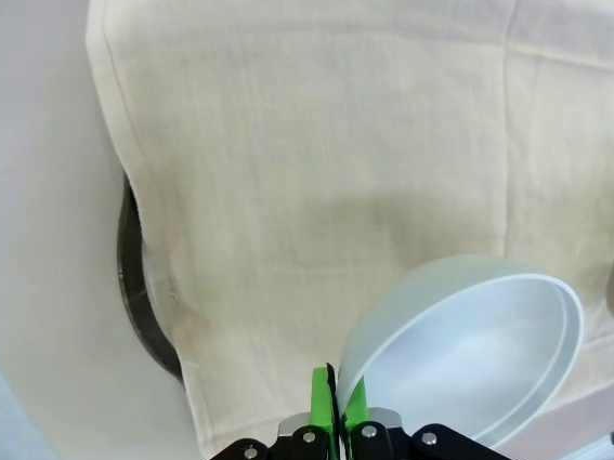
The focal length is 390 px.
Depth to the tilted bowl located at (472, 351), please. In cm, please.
Around 16.2 cm
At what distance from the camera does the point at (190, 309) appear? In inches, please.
Around 8.0 in
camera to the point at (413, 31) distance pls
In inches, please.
Around 6.9 in
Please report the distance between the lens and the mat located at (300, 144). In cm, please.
Around 18.5 cm
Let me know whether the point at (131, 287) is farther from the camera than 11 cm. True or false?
True
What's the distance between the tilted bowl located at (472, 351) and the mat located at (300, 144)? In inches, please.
Around 5.0 in
